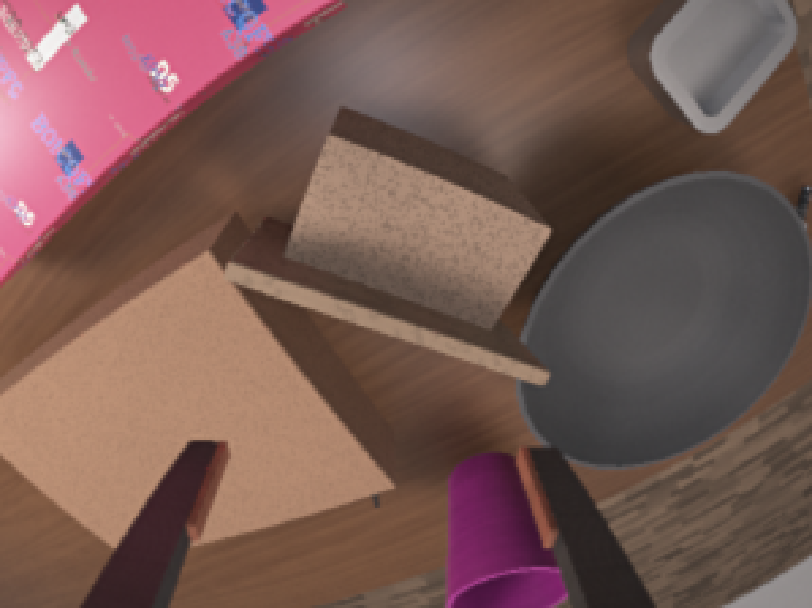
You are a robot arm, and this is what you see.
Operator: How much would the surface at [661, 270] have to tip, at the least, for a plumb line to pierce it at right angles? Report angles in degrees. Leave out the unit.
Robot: 0
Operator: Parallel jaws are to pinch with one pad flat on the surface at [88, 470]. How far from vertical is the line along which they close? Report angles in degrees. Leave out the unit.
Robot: 0
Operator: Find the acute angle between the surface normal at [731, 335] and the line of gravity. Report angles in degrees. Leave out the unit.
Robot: 41
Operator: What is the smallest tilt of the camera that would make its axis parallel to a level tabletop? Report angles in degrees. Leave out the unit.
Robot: 59
